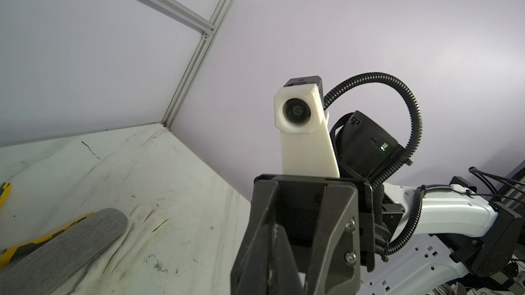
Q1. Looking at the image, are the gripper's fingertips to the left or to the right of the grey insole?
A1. Right.

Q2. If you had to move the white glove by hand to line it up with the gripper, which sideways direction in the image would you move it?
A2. Right.

